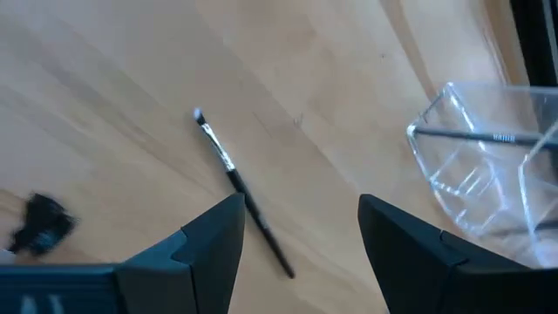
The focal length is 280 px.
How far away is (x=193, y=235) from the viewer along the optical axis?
0.069 metres

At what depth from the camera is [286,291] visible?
9.21 inches

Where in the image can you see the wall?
(475, 166)

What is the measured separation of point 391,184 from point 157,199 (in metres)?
0.173

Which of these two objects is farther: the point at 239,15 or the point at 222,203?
the point at 239,15

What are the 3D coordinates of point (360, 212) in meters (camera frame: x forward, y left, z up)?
(0.104, -0.029, -0.019)

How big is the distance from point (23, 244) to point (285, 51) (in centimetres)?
17.4

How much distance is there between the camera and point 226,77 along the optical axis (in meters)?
0.151

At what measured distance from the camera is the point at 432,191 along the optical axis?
248 millimetres

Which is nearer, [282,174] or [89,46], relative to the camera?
[89,46]

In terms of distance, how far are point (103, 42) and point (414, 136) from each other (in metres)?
0.205

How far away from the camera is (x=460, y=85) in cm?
21.0

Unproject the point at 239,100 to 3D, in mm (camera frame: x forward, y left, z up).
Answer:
(159, 23, 33)

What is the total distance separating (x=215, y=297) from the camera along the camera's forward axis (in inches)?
2.86

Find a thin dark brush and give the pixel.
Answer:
(240, 188)

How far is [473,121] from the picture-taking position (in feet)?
0.755

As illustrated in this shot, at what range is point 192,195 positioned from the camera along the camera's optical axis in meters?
0.171

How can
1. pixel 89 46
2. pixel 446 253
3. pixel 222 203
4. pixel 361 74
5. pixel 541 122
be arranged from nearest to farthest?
pixel 446 253 < pixel 222 203 < pixel 89 46 < pixel 361 74 < pixel 541 122

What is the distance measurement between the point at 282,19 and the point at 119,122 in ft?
0.329
